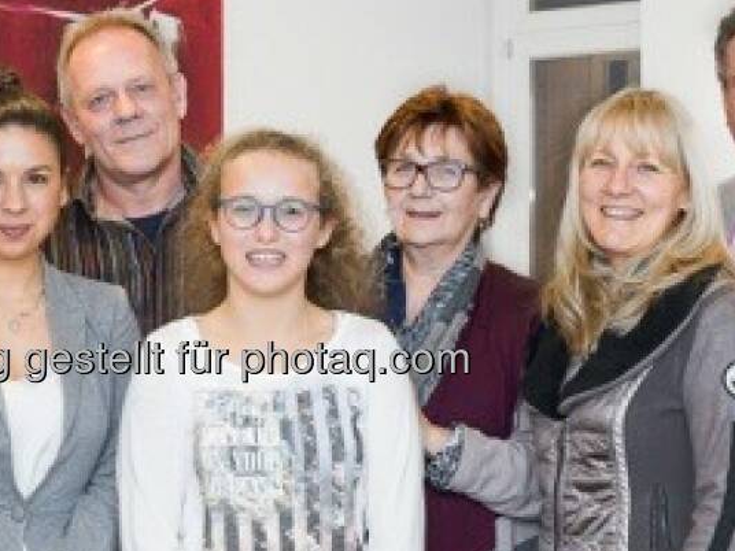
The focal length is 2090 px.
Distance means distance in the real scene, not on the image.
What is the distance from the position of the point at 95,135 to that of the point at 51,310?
392 millimetres

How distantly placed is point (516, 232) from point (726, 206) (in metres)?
5.15

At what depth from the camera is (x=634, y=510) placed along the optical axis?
9.95ft

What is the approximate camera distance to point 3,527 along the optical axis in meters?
3.11

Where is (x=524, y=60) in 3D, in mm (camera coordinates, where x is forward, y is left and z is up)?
(8623, -632, 872)

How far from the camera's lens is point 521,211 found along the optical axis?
8645 mm

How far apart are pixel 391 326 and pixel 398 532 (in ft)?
1.45

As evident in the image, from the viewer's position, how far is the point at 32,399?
3.16 meters

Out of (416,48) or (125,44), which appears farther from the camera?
(416,48)

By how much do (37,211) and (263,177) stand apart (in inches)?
14.2

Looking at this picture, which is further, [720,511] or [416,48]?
[416,48]

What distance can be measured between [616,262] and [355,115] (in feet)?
16.9

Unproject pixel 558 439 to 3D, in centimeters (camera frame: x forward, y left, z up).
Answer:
(313, -28, -24)

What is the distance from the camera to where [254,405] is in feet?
10.0

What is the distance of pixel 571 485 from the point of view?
3086 millimetres

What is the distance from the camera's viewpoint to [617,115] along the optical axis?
10.4ft

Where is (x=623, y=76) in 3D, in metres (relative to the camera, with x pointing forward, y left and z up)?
(8.39, -1.00, 0.79)

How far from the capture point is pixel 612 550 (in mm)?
3044

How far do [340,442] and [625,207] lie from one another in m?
0.55

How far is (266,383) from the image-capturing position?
3.08 m
